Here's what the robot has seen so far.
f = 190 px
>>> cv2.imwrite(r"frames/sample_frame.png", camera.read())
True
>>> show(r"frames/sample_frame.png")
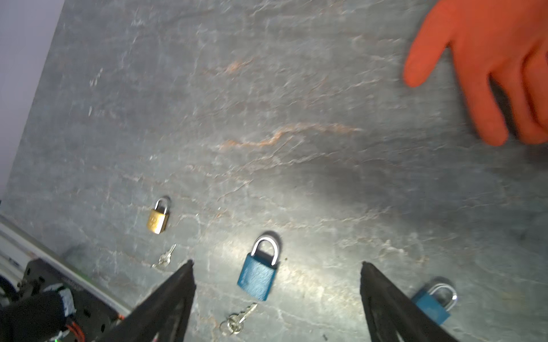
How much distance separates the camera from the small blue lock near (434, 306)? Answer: Approx. 0.173m.
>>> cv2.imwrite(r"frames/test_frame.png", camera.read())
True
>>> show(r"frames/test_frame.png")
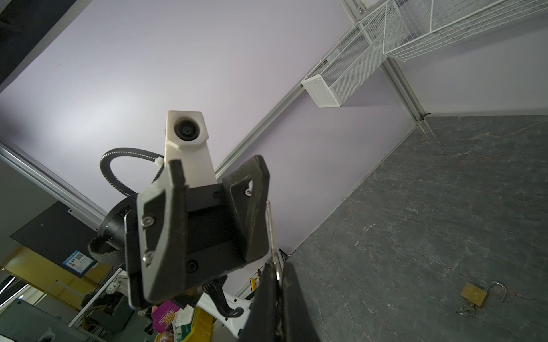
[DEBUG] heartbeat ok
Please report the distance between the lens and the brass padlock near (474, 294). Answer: Approx. 0.303m.
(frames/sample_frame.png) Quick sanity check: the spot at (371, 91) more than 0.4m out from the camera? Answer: No.
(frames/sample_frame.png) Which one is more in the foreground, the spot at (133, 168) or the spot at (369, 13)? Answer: The spot at (369, 13).
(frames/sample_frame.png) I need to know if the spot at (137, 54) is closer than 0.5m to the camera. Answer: Yes.
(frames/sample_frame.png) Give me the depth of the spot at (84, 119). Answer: Approx. 0.333m.
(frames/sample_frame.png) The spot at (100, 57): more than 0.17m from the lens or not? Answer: Yes.
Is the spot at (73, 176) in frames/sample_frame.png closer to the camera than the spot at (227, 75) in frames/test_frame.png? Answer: Yes.
